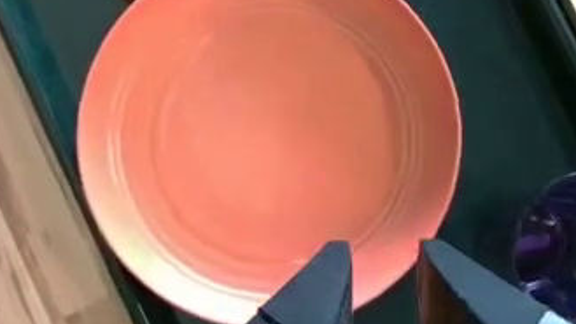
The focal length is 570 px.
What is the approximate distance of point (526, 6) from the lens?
0.392 meters

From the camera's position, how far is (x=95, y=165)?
0.380m

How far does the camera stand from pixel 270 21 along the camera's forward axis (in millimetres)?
400

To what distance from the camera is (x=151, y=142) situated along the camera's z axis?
40.3 centimetres

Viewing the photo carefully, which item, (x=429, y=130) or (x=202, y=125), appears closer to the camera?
(x=429, y=130)

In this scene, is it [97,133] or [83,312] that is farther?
[83,312]

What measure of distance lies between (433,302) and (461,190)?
322mm

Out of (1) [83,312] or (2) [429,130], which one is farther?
(1) [83,312]

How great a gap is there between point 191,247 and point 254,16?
0.166 m

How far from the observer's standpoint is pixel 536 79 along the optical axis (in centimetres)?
39.6

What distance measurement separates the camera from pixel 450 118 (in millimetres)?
366

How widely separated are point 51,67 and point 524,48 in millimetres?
336

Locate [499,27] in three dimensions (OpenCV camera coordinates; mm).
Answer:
(154, -98, 400)

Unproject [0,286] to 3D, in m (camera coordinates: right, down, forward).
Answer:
(-0.200, 0.087, 0.414)

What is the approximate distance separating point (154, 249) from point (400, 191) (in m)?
0.169

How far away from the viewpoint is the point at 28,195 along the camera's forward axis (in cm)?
41.6

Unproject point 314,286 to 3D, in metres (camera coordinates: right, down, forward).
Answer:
(0.004, 0.018, 0.081)

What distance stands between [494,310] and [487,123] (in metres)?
0.350

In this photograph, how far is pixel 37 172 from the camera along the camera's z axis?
416 millimetres

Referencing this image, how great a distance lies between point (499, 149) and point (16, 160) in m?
0.345

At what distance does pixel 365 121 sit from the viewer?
0.396 metres
